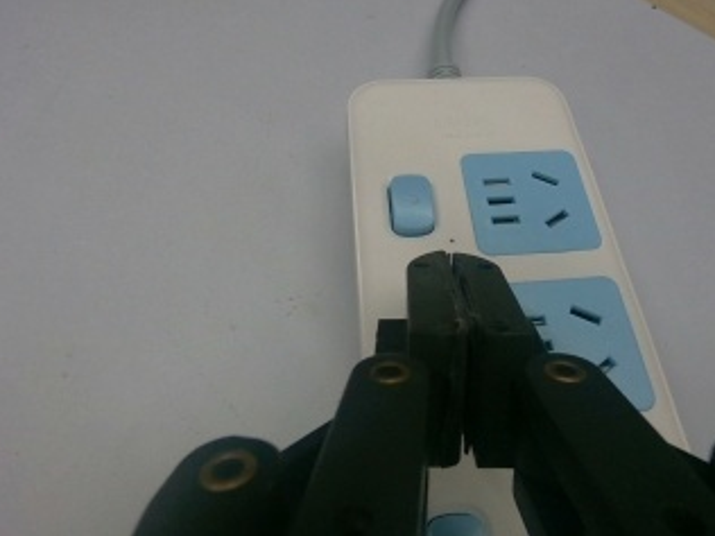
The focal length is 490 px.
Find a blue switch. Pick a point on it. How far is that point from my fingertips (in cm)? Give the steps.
Where the fingertips would meet: at (445, 295), depth ≈ 11.2 cm
Blue switch: at (408, 191), depth ≈ 13.2 cm
Ahead = object depth − fingertip depth = 13.2 − 11.2 = 2.0 cm
Right of the fingertips ≈ -0.8 cm
Down from the fingertips ≈ -2.7 cm
Straight-line distance = √(ahead² + right² + down²) = √(2.0² + (-0.8)² + (-2.7)²) = 3.5 cm
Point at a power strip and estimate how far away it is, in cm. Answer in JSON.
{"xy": [471, 177], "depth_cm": 13.8}
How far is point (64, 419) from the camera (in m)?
0.129
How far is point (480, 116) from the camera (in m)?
0.150
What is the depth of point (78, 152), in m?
0.171
